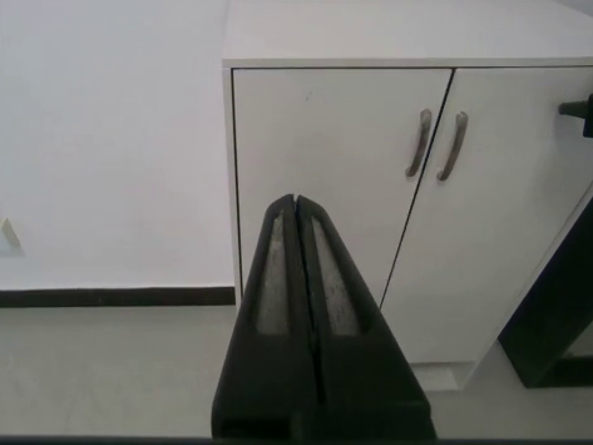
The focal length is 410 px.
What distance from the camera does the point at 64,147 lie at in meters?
0.80

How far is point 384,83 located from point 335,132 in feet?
0.26

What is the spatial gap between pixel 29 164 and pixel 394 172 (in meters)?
0.74

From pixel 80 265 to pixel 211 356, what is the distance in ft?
1.35

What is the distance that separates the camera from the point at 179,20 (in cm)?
68.1

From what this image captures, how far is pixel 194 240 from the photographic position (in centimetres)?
100.0

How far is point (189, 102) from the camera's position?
30.26 inches

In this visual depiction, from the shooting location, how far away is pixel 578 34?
560mm

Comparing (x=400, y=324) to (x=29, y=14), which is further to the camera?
(x=400, y=324)

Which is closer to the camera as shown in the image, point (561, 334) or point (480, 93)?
point (480, 93)

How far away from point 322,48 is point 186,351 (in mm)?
845

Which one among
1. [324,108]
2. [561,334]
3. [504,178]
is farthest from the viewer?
[561,334]

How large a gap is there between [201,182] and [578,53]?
0.67 metres

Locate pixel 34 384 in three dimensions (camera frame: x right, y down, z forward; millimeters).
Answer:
(-646, 399, 953)

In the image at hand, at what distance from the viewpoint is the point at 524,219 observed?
0.66 metres

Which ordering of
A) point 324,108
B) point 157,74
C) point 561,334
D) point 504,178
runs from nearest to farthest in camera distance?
point 324,108 → point 504,178 → point 157,74 → point 561,334

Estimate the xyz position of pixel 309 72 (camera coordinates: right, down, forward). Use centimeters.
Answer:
(1.2, -16.5, 45.5)

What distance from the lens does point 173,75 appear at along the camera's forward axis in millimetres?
734

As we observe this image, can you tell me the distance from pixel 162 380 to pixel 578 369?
992 millimetres

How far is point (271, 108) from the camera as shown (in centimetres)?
47.5

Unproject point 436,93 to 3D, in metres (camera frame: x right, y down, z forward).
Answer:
(0.163, -0.151, 0.498)

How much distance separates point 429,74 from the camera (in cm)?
48.1

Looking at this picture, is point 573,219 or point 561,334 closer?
point 573,219
